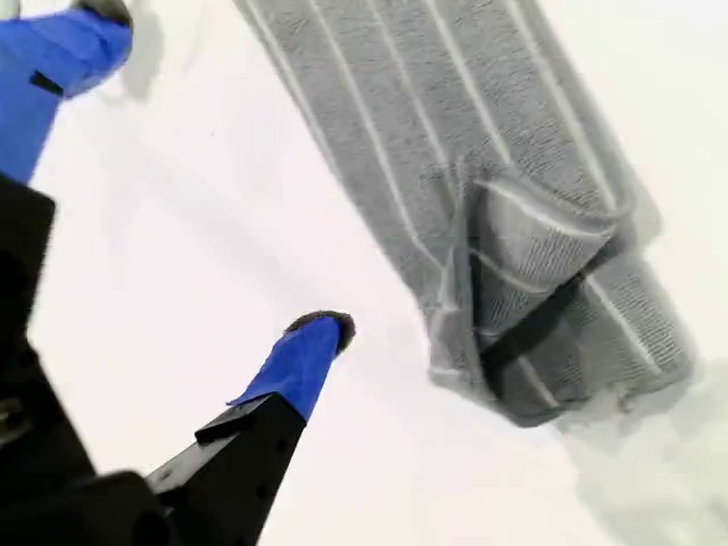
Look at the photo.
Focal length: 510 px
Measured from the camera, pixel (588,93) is 17 cm away.
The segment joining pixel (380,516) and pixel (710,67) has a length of 22 cm.
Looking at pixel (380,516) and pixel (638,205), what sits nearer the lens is pixel (638,205).
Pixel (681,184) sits 17 cm from the camera.
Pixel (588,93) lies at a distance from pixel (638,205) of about 4 cm.
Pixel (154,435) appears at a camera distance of 32 cm.
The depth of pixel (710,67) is 16 cm.
